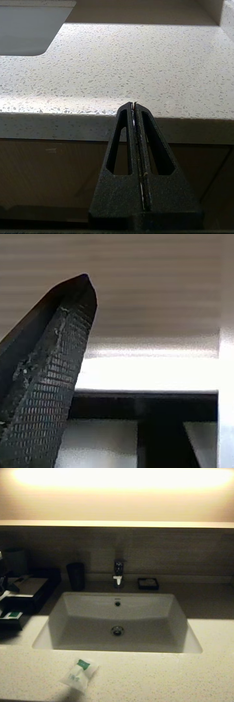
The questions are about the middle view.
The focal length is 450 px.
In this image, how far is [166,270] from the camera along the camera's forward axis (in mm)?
131

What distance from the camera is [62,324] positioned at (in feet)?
0.334

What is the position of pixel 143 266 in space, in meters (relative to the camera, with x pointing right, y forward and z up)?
(0.008, 0.133, 0.025)

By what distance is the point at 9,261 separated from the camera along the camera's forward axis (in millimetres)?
147

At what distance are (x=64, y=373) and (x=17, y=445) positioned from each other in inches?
0.93

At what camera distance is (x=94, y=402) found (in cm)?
14.0

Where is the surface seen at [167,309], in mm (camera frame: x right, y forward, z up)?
(15, 132, 12)

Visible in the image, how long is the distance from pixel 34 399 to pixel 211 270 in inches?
2.50

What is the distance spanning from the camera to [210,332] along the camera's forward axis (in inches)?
5.03

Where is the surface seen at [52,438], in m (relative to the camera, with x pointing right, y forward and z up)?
(-0.013, 0.101, -0.018)

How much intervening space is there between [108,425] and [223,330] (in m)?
0.077

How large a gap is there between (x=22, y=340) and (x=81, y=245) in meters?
0.052

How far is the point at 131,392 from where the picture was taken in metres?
0.137

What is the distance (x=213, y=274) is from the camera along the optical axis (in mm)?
126

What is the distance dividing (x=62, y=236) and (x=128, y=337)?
0.037 m

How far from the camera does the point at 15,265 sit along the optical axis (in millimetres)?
146

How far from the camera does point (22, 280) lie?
0.478 ft

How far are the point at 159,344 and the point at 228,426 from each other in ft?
0.104
